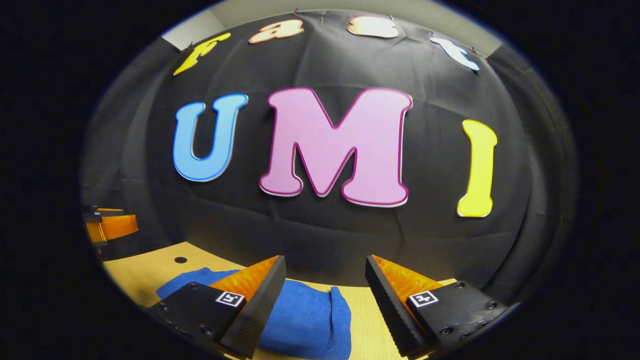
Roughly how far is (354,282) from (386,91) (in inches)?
21.25

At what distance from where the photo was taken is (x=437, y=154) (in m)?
0.30

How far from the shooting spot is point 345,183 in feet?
1.11

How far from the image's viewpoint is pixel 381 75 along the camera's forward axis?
1.022ft

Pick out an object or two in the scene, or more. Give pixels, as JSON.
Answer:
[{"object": "blue garment", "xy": [309, 318]}, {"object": "table", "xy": [141, 274]}]

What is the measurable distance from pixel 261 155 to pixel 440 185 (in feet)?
1.36

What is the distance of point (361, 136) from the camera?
32.5 cm

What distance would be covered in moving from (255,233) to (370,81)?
502 mm

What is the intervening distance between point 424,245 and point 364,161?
27.6cm

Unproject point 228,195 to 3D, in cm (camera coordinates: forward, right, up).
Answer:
(38.8, -23.7, -4.4)

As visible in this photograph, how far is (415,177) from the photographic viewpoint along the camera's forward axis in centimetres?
31.8

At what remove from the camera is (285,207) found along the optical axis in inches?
14.33

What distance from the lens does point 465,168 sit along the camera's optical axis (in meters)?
0.29

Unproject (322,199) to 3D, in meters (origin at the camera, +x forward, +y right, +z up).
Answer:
(0.350, 0.006, -0.046)

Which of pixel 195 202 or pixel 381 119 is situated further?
pixel 195 202

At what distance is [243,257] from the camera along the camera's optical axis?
15.52 inches

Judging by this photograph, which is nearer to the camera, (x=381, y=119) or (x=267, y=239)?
(x=381, y=119)
